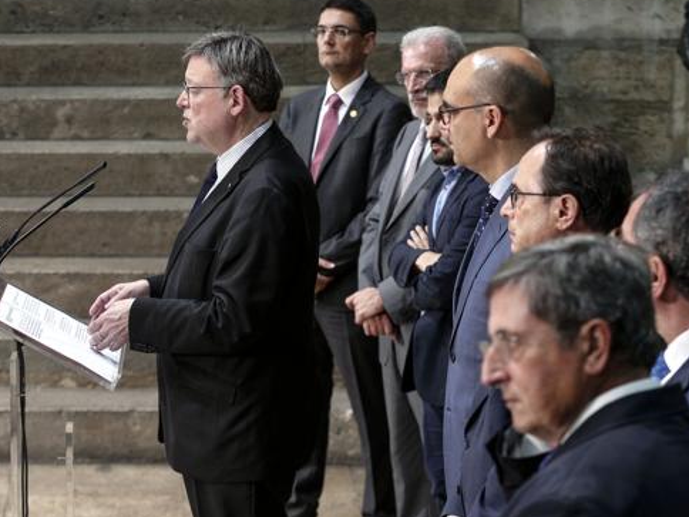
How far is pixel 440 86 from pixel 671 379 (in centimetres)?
301

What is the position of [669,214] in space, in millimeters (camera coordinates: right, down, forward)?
(597, -81, 4753)

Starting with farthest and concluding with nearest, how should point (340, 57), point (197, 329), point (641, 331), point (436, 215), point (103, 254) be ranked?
point (103, 254)
point (340, 57)
point (436, 215)
point (197, 329)
point (641, 331)

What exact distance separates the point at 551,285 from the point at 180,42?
373 inches

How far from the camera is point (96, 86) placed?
13.0 meters

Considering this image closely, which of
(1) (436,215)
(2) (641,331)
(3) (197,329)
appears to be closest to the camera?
(2) (641,331)

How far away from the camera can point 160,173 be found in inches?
482

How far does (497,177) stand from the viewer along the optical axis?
6.28 m

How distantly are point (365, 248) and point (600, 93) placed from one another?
4450 millimetres

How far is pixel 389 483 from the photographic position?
936 cm

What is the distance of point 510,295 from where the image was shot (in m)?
3.71

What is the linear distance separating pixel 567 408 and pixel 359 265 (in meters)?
5.20

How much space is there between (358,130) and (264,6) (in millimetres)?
4032

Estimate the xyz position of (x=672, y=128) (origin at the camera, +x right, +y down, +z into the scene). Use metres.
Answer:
(1.66, -0.65, 13.08)

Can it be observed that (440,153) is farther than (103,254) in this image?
No

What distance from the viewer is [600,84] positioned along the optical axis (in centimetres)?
1309

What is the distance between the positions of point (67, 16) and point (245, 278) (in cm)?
698

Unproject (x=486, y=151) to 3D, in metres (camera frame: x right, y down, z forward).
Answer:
(0.34, -0.26, 6.27)

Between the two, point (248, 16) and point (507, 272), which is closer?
point (507, 272)

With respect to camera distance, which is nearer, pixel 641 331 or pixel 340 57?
pixel 641 331

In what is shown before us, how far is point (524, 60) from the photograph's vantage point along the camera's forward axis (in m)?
6.34

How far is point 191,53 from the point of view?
270 inches

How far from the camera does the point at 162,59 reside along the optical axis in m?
12.9
